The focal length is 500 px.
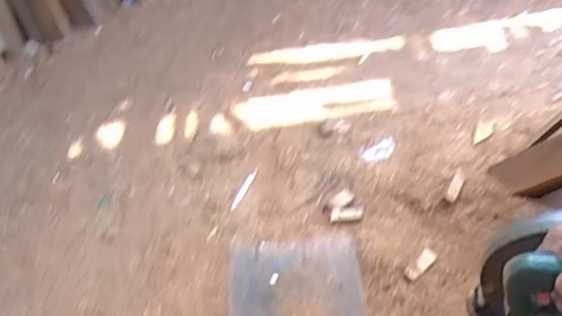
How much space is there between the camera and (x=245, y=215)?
5.438ft

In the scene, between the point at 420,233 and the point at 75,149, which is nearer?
the point at 420,233

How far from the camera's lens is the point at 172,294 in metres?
1.534

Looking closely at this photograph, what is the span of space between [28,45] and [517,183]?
204.9 cm

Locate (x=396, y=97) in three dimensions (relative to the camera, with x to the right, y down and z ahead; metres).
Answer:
(0.462, -0.242, 2.009)

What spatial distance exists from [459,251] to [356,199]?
1.264 ft

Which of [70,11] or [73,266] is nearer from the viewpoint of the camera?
[73,266]

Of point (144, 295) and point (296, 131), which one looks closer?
point (144, 295)

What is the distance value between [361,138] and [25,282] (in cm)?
123.7

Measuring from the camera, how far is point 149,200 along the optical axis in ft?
5.798

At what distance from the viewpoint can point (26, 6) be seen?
2.159m

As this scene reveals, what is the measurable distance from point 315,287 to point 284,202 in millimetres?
1034

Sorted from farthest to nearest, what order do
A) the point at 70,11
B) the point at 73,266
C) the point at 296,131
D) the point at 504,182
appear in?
the point at 70,11 → the point at 296,131 → the point at 73,266 → the point at 504,182

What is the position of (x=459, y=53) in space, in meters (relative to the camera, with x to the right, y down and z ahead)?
(0.803, -0.472, 2.253)

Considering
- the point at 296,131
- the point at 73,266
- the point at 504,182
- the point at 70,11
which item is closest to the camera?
the point at 504,182

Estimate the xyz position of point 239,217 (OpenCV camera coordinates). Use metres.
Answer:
(-0.137, 0.194, 1.647)

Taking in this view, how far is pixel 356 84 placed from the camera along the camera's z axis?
2030 millimetres

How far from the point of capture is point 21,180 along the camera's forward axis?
192.7 cm

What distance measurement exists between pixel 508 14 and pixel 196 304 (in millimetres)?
1982

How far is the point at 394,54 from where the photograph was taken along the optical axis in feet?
7.068

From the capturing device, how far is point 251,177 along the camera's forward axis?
1.744m

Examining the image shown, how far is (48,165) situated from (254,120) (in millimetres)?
852

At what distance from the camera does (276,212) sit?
1699mm
